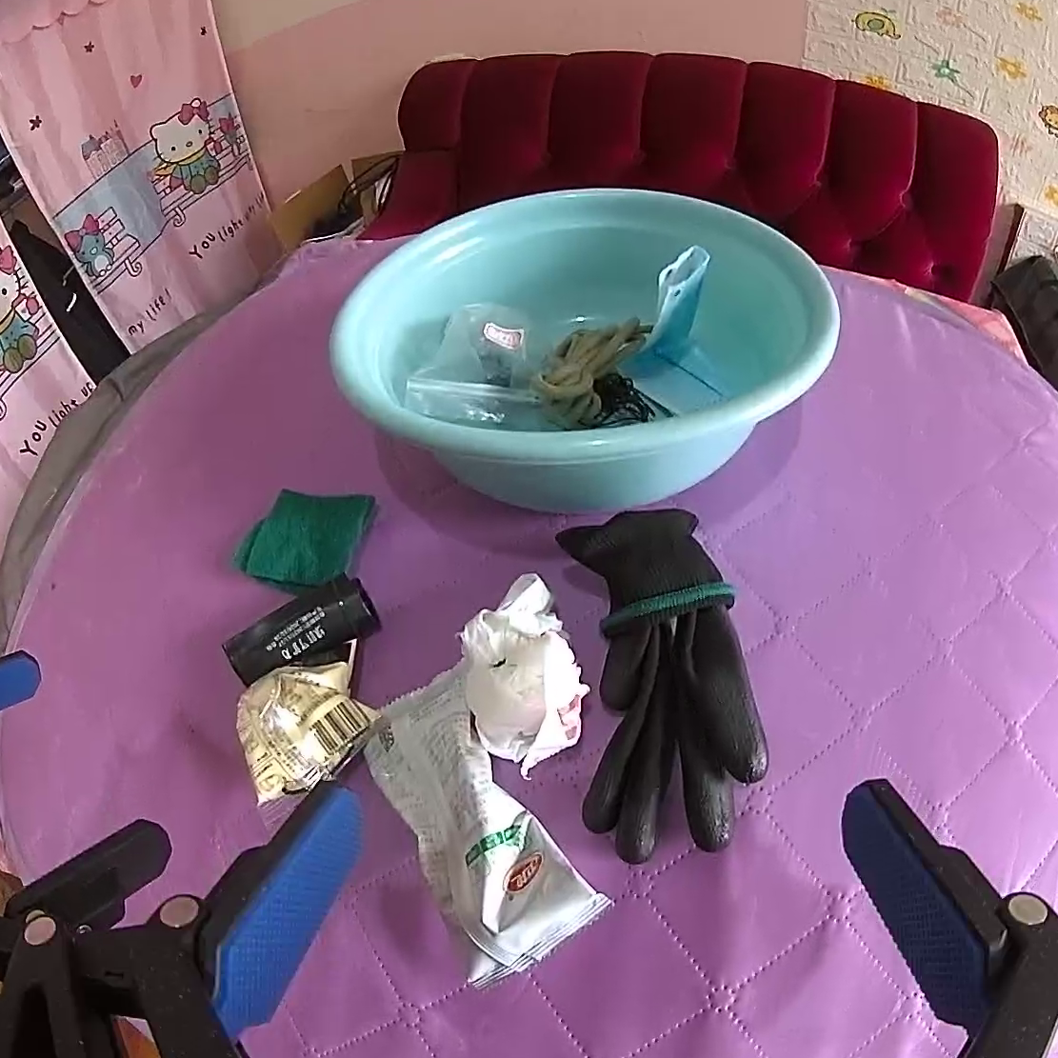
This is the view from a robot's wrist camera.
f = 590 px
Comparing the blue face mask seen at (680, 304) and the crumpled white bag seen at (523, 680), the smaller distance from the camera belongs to the crumpled white bag.
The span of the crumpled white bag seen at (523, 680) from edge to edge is 48 millimetres.
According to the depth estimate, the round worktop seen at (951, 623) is 265 millimetres from the camera.
